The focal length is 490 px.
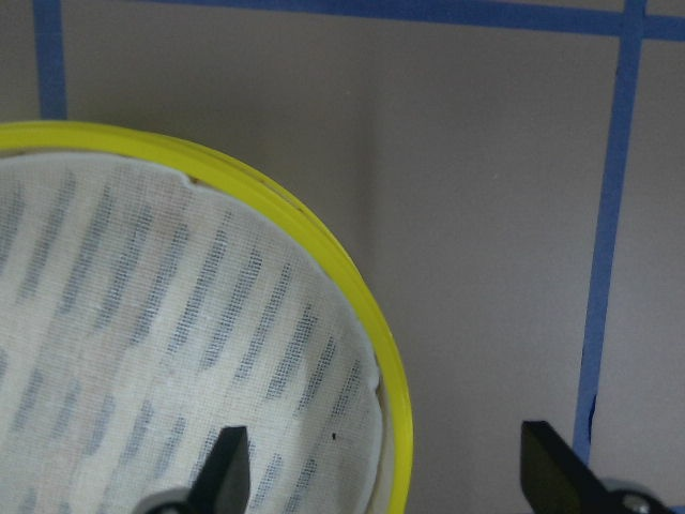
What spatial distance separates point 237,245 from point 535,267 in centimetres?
13.1

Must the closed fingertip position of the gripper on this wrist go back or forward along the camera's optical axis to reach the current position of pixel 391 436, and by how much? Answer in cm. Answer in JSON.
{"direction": "forward", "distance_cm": 1.9}

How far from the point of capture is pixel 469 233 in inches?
8.47

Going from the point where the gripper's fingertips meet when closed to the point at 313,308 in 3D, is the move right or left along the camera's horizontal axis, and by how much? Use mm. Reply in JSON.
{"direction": "left", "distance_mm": 24}

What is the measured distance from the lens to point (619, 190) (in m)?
0.219

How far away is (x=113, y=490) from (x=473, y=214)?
0.185 metres

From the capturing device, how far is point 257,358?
0.623ft

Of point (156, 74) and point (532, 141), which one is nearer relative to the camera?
point (156, 74)

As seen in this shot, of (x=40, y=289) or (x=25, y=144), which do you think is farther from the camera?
(x=40, y=289)

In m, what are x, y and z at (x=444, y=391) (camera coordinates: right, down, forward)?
(0.044, 0.064, 0.228)

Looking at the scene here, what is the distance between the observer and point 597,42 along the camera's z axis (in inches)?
8.09

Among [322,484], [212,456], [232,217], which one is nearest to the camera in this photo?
[212,456]

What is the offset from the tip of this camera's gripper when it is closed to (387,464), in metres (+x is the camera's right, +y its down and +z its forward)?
(0.004, 0.018, 0.023)

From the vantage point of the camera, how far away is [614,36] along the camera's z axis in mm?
206

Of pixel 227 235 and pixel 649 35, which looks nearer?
pixel 227 235

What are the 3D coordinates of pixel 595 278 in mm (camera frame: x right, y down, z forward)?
(113, 12, 226)

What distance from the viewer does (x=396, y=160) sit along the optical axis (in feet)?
0.673

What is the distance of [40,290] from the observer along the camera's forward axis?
17.7 centimetres

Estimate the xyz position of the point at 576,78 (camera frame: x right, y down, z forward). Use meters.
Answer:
(0.096, -0.074, 0.207)

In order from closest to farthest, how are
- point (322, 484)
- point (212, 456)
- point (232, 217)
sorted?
1. point (212, 456)
2. point (232, 217)
3. point (322, 484)

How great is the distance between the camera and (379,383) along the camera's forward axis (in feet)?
0.590

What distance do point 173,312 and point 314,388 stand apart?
6.1 centimetres

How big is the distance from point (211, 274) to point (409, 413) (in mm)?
86

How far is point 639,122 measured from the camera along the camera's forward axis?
0.214 metres

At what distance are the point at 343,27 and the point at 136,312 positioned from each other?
134 millimetres

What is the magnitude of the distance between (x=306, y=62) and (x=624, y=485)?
9.96 inches

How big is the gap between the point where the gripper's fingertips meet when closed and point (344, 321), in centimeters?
4.5
